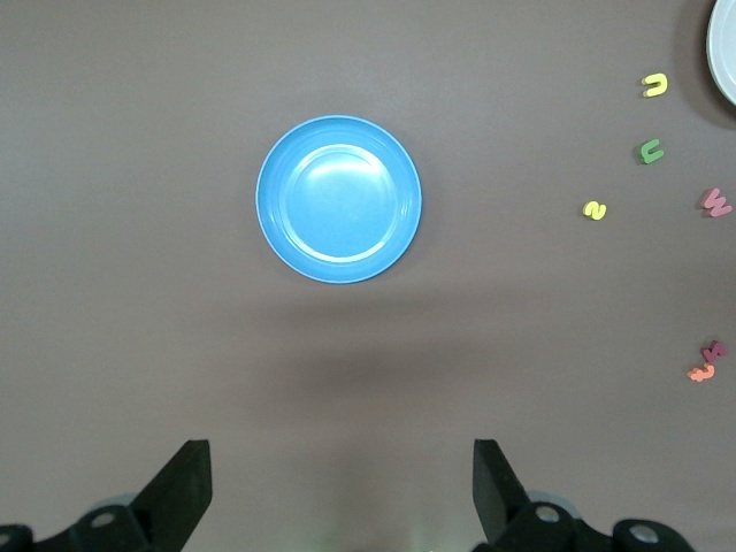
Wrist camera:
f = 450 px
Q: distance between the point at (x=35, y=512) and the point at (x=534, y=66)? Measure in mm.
910 mm

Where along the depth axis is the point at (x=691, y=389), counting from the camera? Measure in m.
0.59 m

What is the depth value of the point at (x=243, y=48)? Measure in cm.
52 cm

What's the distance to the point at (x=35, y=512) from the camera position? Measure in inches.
25 in

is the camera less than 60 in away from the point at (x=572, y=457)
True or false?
true

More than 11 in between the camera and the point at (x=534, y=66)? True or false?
true

